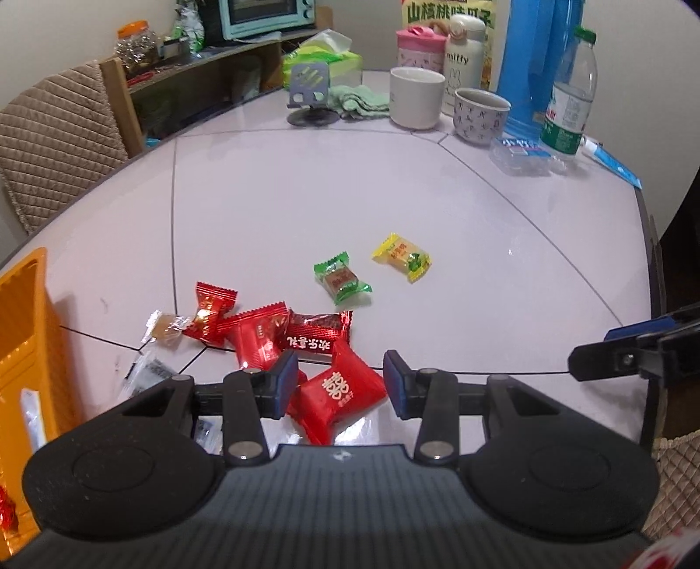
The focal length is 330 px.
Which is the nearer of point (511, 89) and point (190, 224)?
point (190, 224)

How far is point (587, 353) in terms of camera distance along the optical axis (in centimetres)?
12.8

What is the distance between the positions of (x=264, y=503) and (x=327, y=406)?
133 millimetres

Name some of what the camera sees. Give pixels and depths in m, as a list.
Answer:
- bench (394, 198): 0.345 m
- green snack (342, 278): 0.251 m

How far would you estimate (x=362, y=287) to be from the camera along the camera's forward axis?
0.250 metres

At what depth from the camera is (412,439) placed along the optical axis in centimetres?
18.5

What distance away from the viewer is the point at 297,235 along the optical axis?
0.306m

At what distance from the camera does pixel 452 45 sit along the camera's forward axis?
41.3 cm

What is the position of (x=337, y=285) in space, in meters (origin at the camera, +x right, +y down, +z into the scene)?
(-0.003, 0.006, 0.248)

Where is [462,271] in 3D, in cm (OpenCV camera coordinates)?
(10.7, -0.5, 27.6)

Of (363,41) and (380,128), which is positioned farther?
(363,41)

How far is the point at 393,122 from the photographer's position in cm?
48.1

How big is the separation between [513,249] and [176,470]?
324mm

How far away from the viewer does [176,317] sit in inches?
9.00

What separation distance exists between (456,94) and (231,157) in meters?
0.335

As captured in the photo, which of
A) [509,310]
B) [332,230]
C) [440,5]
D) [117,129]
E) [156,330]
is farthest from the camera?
[117,129]

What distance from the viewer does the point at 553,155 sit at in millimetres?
375

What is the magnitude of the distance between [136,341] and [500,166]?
46.8 centimetres
